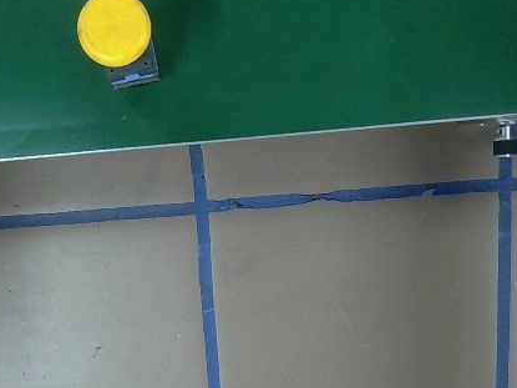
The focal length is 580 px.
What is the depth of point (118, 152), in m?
0.454
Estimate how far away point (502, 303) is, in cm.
46.8
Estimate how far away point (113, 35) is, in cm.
32.9
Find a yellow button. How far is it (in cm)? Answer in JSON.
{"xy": [113, 29], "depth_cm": 32.8}
